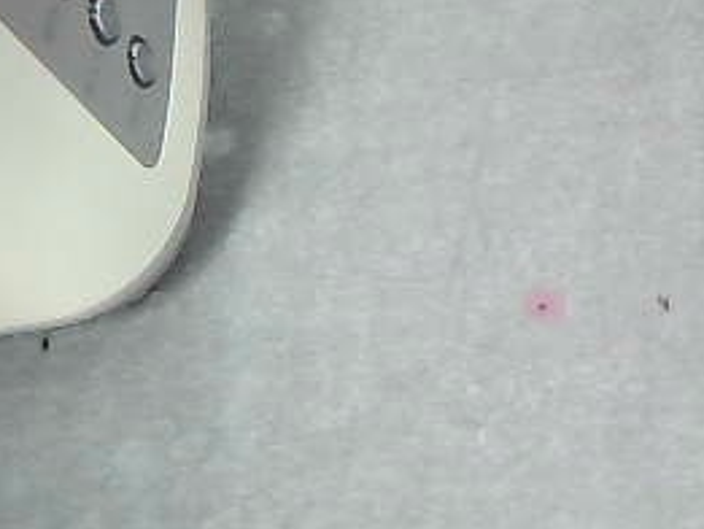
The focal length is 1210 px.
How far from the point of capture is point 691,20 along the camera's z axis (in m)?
0.386

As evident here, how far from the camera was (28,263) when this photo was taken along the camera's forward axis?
0.353 metres

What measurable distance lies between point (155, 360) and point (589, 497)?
144 millimetres

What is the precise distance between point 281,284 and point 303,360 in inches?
1.06

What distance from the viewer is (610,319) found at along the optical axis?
0.355 m

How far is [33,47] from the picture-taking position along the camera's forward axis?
31.1cm

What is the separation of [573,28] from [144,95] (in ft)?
0.447

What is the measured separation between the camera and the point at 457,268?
1.235 ft

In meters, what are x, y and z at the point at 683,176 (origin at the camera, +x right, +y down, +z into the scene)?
(0.101, -0.028, 0.365)

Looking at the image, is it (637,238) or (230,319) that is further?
(230,319)

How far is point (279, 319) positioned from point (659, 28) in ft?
0.500

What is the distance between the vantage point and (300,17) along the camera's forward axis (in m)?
0.430

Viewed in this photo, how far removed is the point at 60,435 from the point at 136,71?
116mm

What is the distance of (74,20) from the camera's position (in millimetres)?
327

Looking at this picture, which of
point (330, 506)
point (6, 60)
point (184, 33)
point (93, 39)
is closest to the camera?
point (6, 60)

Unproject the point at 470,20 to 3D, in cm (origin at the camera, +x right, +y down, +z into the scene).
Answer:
(3.9, -8.1, 41.0)

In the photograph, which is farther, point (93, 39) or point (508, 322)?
point (508, 322)

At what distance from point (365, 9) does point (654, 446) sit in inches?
7.13

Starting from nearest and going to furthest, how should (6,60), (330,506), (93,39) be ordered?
1. (6,60)
2. (93,39)
3. (330,506)

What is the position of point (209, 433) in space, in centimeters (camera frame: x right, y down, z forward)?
(-4.3, 5.1, 37.9)

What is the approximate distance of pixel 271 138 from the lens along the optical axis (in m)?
0.414

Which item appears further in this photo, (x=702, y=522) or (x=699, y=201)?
(x=699, y=201)

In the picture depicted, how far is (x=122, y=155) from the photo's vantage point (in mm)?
349
